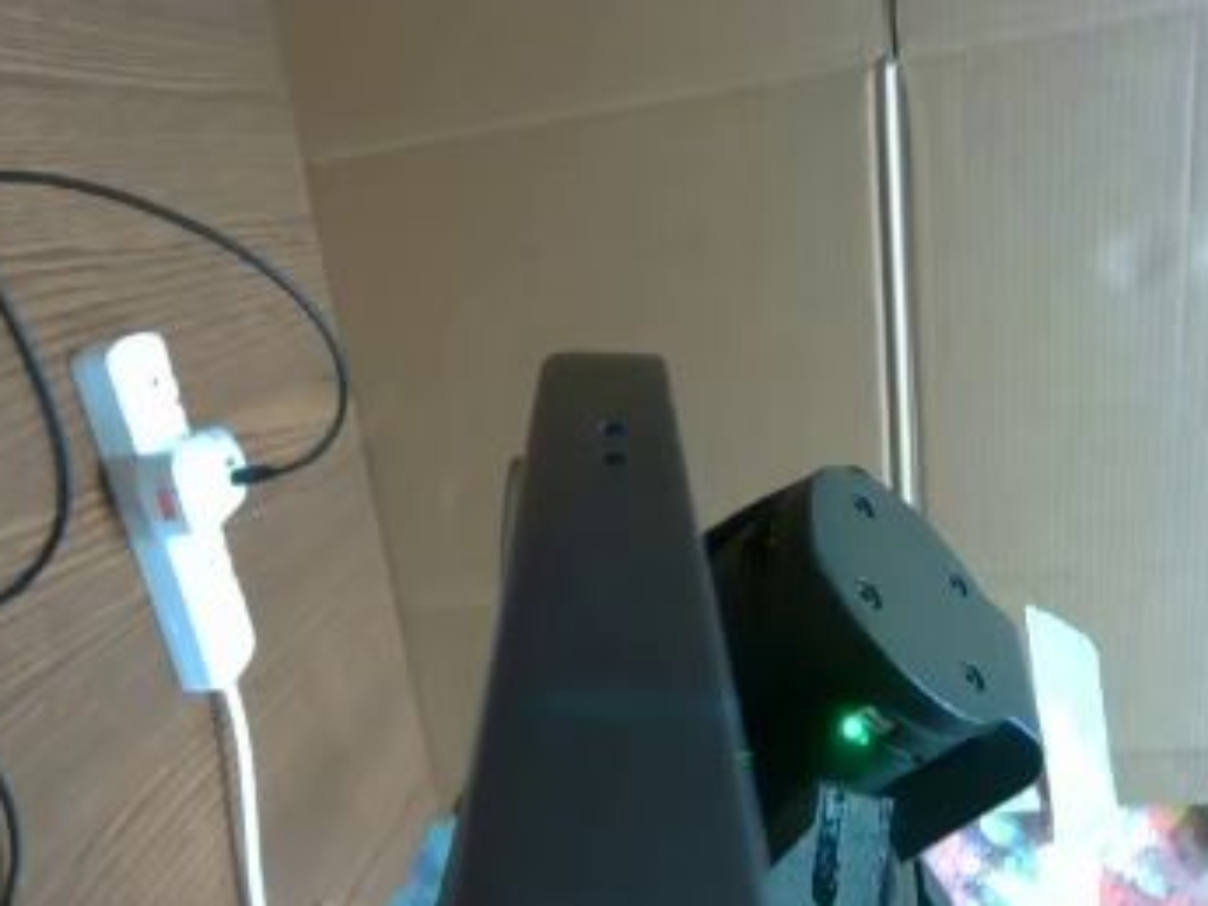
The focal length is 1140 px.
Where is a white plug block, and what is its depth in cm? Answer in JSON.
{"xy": [173, 463], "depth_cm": 59.3}
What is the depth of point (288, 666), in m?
0.81
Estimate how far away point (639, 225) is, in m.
0.86
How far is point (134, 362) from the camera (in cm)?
60.3
